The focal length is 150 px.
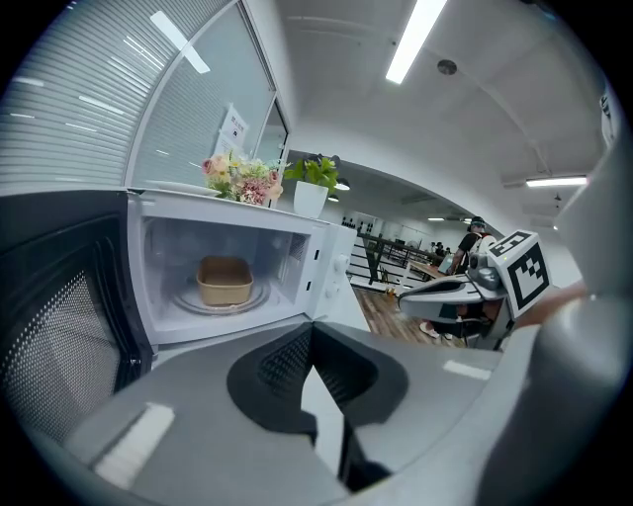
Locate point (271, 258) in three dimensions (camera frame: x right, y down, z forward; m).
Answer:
(-0.120, 0.025, 0.414)

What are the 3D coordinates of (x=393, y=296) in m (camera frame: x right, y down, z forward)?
(1.466, 0.879, 2.503)

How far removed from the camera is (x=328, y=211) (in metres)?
3.892

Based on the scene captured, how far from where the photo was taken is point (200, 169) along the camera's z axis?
2.386ft

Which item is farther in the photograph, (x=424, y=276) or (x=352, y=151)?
(x=424, y=276)

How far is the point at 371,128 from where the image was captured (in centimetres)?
207.7

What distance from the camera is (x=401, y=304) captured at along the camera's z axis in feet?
0.567

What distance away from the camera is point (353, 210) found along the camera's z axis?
12.509 ft

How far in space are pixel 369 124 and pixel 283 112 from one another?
152.2 cm

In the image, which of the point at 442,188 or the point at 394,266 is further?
the point at 394,266

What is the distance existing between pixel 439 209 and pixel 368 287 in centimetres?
331.9

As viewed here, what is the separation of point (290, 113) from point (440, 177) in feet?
9.245

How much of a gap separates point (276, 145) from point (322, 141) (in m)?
0.805

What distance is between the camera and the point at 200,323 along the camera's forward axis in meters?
0.203

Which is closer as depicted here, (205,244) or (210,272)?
(210,272)

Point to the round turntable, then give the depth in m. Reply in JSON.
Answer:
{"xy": [194, 300], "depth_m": 0.244}

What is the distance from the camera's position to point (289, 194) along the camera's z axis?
12.670 ft

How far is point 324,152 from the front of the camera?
2.206 m
